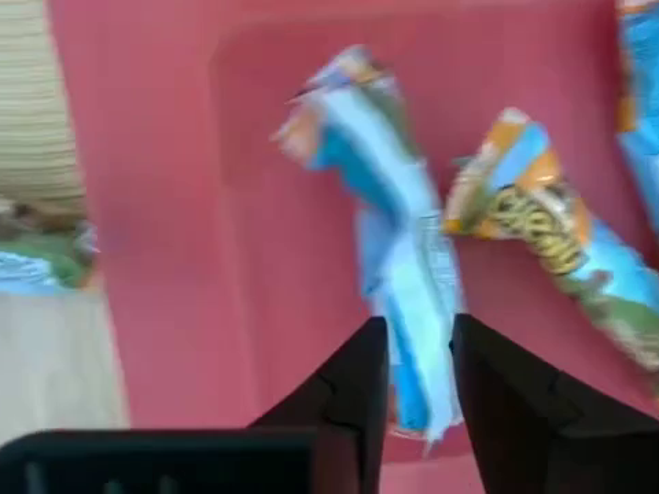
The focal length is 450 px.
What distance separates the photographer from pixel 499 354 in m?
0.079

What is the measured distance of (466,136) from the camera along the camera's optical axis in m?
0.163

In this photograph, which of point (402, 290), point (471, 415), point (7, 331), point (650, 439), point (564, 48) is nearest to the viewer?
point (650, 439)

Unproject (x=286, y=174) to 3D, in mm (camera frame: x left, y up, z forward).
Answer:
(15, 27, 168)

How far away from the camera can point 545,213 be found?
137 mm

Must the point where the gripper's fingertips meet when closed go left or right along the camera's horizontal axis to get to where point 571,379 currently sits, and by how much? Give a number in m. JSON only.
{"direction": "right", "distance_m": 0.018}

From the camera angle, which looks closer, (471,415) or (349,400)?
(349,400)

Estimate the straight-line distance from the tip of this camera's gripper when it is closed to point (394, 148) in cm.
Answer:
5.4

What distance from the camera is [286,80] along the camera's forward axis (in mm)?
164

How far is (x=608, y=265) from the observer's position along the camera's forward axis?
14.3 cm

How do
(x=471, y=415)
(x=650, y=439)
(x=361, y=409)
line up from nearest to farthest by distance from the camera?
(x=650, y=439) → (x=361, y=409) → (x=471, y=415)

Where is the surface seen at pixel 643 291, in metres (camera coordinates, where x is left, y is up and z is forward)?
(-0.111, -0.016, 0.145)

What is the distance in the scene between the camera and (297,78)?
0.162 metres

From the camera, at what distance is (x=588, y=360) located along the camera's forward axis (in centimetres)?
17.1

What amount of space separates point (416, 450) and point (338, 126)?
5.13 inches

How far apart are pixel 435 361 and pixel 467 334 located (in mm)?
49

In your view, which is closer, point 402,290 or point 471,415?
point 471,415

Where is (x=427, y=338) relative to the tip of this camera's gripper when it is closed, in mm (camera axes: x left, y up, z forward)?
(-9, -9, 29)

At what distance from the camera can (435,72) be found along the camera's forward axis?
0.160m

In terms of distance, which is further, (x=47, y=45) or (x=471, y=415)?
(x=47, y=45)

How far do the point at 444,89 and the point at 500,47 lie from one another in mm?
26

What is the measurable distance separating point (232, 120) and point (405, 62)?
0.066 meters

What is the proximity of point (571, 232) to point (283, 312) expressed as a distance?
0.108 m

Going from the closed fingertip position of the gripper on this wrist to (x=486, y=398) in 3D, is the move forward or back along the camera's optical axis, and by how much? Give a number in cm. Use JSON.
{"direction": "back", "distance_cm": 2.9}

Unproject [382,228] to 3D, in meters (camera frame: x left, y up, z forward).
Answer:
(-0.017, 0.006, 0.138)

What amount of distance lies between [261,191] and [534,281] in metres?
0.112

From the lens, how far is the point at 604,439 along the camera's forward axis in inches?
1.75
